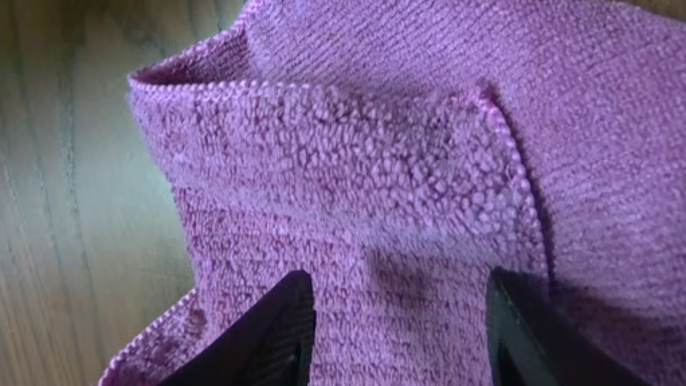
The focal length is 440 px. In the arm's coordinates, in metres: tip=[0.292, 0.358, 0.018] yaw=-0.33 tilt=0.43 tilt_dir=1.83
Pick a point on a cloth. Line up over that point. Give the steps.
Cloth: pixel (442, 121)
Spot straight below the gripper: (406, 281)
Gap right in the image ~ 0.009 m
Gap up in the image ~ 0.039 m
Image right, in the arm's axes = (cos(yaw), sin(yaw)) = (cos(-0.33), sin(-0.33)) = (0.946, -0.324)
Image up, in the arm's axes = (-sin(yaw), cos(yaw)) = (0.324, 0.946)
Move = gap right * image right + gap up * image up = 0.009 * (0.946, -0.324) + 0.039 * (0.324, 0.946) = (0.021, 0.034) m
New position = tip + move = (0.292, 0.358) + (0.021, 0.034) = (0.313, 0.392) m
Distance to move = sqrt(0.021**2 + 0.034**2) = 0.040 m
Already lined up (within 0.02 m)? 0.040 >= 0.02, so no
